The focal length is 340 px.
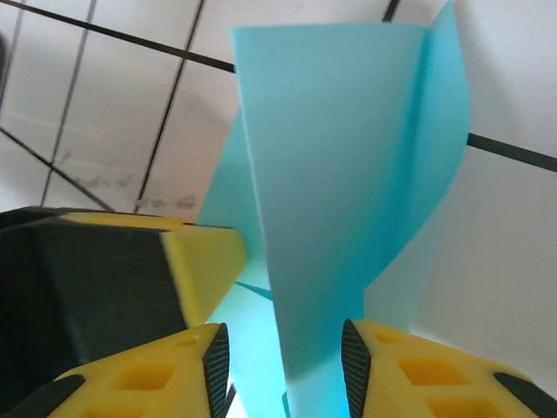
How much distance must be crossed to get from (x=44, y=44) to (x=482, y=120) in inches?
11.72

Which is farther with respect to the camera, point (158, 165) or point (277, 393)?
point (158, 165)

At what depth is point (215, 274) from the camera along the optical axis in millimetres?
121

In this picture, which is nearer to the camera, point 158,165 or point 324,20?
point 324,20

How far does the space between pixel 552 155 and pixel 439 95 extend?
38 millimetres

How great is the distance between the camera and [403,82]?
0.364 feet

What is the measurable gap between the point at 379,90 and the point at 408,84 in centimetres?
1.2

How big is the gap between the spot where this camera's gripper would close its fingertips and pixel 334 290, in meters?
0.02

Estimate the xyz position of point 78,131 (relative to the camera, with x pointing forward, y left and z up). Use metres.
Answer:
(0.230, 0.135, 0.055)

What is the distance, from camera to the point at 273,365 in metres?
0.15

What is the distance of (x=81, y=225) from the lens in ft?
0.32

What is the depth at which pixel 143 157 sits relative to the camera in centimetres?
19.5

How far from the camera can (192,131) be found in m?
0.18

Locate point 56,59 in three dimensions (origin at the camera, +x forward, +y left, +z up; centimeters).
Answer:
(24.7, 16.1, 11.1)

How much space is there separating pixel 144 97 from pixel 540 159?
0.19m

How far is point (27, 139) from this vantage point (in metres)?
0.27

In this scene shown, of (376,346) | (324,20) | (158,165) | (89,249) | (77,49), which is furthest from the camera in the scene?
(77,49)

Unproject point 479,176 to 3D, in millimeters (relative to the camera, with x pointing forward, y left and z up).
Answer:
(111, -66, 12)

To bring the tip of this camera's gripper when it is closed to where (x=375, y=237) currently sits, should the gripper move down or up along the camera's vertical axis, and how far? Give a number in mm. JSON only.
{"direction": "up", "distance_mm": 26}

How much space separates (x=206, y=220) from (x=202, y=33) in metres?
0.10

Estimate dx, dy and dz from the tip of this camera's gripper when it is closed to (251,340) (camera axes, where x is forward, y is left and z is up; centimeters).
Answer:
(5.6, 1.4, -2.1)

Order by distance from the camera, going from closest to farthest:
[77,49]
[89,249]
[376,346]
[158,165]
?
[376,346] → [89,249] → [158,165] → [77,49]

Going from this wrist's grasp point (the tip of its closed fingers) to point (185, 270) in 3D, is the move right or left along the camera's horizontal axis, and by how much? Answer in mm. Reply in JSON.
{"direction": "left", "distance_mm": 31}

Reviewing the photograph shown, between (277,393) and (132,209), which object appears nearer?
(277,393)

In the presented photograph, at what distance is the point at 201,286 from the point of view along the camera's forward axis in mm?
113

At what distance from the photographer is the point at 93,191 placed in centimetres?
21.9

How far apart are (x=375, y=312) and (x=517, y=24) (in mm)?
102
